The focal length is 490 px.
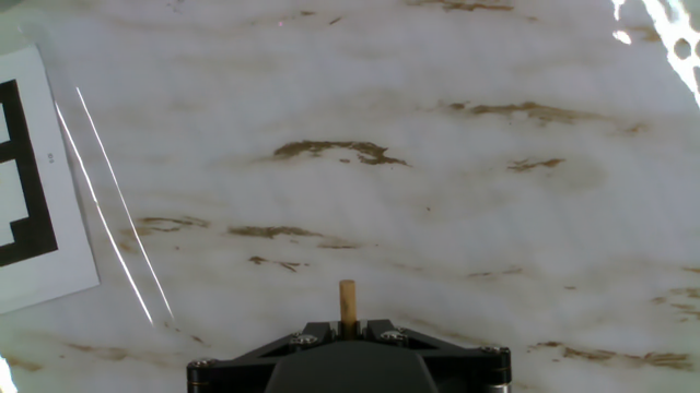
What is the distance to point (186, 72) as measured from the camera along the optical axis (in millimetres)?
416

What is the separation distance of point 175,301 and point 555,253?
310 mm

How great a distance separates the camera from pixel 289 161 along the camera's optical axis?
0.410m

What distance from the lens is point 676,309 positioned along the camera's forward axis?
0.395 meters

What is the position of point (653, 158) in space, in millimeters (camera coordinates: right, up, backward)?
(244, 37, -404)

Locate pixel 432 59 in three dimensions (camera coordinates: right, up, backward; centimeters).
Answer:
(6.5, 12.1, -41.3)

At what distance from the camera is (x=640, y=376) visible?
0.391m

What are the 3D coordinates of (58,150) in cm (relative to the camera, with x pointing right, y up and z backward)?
(-24.6, 4.5, -41.2)

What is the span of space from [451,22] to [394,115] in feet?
0.301

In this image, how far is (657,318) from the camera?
39.4 cm

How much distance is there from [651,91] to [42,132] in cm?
50.6

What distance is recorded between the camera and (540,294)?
0.398 m

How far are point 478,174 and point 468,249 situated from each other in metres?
0.062

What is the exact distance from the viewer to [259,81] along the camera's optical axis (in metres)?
0.415

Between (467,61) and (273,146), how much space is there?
176 mm

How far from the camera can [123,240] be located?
406 mm

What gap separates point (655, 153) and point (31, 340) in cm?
53.1

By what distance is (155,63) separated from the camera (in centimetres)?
41.7
